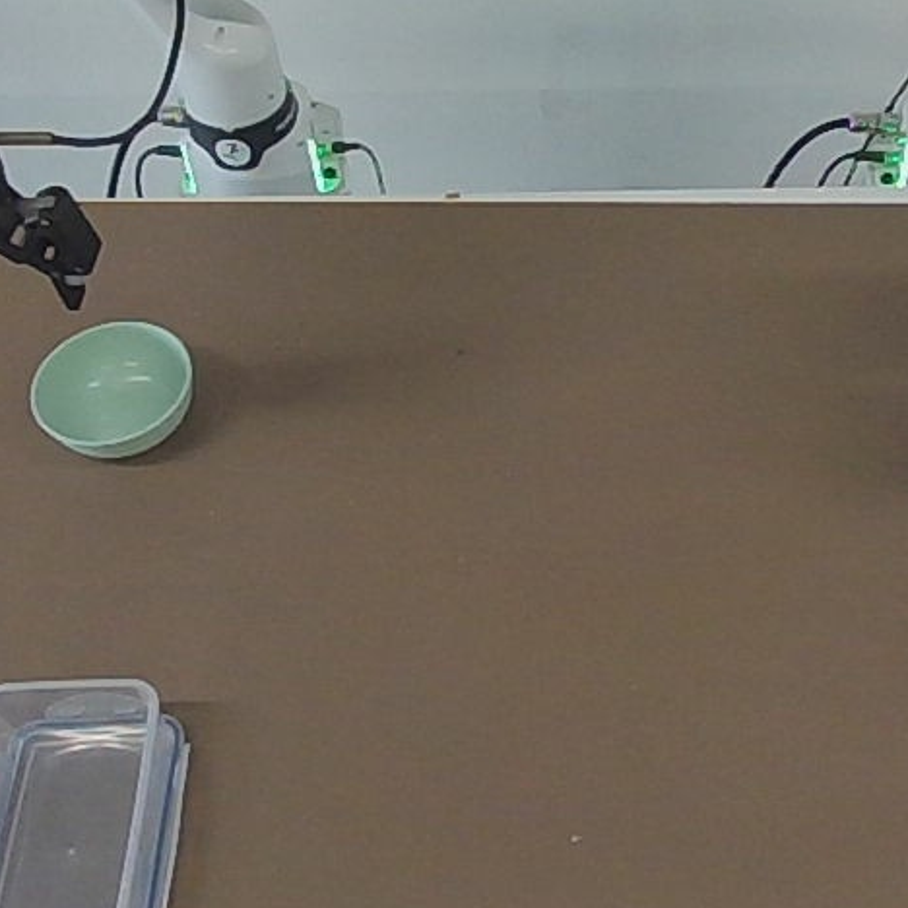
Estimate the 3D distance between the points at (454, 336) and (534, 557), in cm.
25.8
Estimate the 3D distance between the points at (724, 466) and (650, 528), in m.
0.09
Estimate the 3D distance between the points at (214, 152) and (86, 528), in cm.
47.3
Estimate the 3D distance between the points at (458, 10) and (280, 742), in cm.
122.2
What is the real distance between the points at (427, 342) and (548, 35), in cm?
86.5
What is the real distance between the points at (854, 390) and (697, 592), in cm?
26.1
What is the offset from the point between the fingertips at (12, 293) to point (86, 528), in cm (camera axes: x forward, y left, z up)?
17.3, 2.5, -17.9
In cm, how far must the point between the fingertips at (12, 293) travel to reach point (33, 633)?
28.5
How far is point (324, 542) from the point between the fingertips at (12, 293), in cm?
31.1
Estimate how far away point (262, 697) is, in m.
0.92
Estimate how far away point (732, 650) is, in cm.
95.7
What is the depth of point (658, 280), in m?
1.19
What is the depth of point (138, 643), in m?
0.95
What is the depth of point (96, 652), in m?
0.94
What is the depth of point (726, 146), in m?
2.02
